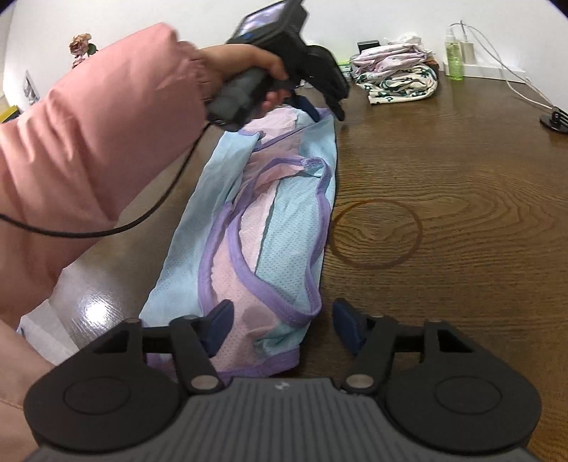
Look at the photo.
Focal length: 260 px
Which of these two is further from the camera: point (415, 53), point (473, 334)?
Point (415, 53)
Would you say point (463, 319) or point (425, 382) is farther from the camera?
Point (463, 319)
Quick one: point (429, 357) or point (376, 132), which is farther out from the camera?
Point (376, 132)
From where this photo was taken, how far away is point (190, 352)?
Approximately 6.9 centimeters
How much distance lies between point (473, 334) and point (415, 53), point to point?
Approximately 43.1 centimeters
